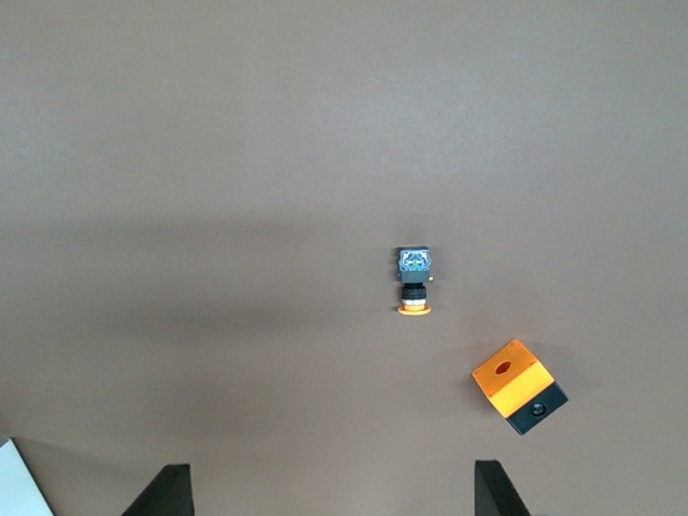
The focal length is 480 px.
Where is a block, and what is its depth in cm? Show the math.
Location: (518, 386)
Opposite edges: (493, 354), (544, 418)
Size in pixels = sqrt((544 - 493)^2 + (418 - 354)^2) = 82 px
Physical size: about 9.4 cm
Distance from the camera = focal length * physical size / size in pixels = 480 * 9.4 / 82 = 55.0 cm
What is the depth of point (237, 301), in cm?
57.2
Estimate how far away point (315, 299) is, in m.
0.576
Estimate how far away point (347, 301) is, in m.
0.579
